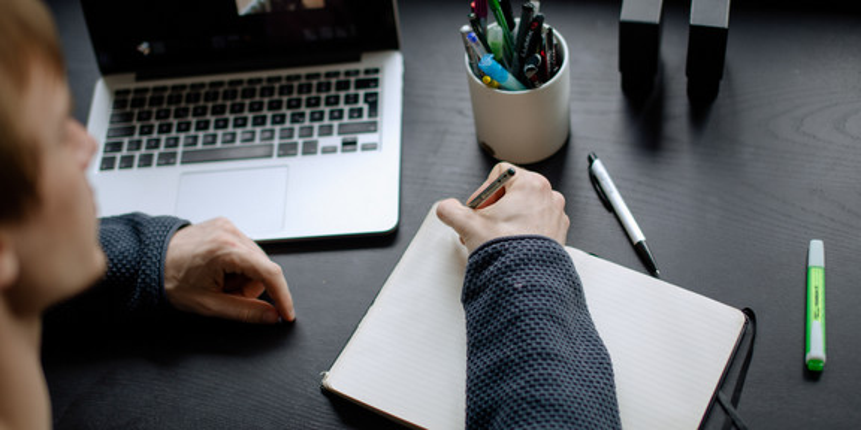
Please determine how far apart the green highlighter at [815, 306] and the white ceramic pencil cup at [523, 115] are. Use mm. No need to be exact.
Going straight from the green highlighter at [815, 306] to the white ceramic pencil cup at [523, 115] covers 294mm.
Give the 3D distance separating the black ballpoint pen on desk at [619, 211] and the laptop keyboard at [242, 120]. Use mm. No need to be exact.
The distance from the black ballpoint pen on desk at [619, 211] to the laptop keyboard at [242, 120] is 380mm.
3000mm — is pixel [163, 50] closer than that to the camera?
Yes
How far is the black ballpoint pen on desk at [619, 211] from me, looking through this camera? Use mm. No need to be exact.
The distance from the camera to the black ballpoint pen on desk at [619, 211] is 1026mm.
Which is farther out, the green highlighter at [815, 306] or the laptop keyboard at [242, 120]?
Between the laptop keyboard at [242, 120] and the green highlighter at [815, 306], the one that lies farther from the camera is the laptop keyboard.
So how far away from us is the white ceramic pencil cup at [523, 115] in this picture? Use mm. No need to be exact.
Seen from the camera, the white ceramic pencil cup at [523, 115] lies at a depth of 1016mm.
Give me the direct distance from pixel [329, 79] to pixel [163, 50]. Use mm. No need to be exact.
A straight line from pixel [329, 79] to pixel [163, 50] would be 173mm long.
Determine whether pixel [323, 356] or pixel [329, 79] is closer to the camera.
In the depth comparison of pixel [323, 356] and pixel [329, 79], the closer one is pixel [323, 356].
